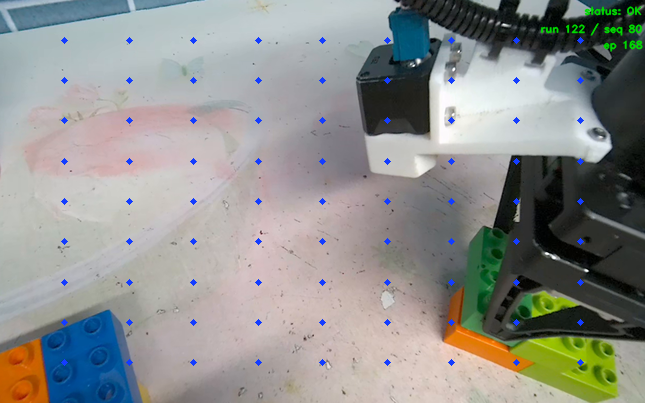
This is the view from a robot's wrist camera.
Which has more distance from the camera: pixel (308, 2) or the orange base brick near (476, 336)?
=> It's pixel (308, 2).
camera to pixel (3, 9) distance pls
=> Close to 38.1 centimeters.
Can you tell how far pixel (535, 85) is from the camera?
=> About 12.4 centimeters from the camera.
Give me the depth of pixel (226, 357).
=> It's 20.1 centimeters away.
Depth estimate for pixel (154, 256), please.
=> It's roughly 23.5 centimeters from the lens.
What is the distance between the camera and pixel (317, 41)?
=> Pixel (317, 41) sits about 41.8 centimeters away.
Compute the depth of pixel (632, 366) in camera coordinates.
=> About 23.1 centimeters from the camera.
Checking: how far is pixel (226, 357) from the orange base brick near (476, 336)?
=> ~15.0 centimeters
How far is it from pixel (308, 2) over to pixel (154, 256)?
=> Around 36.4 centimeters, point to point.
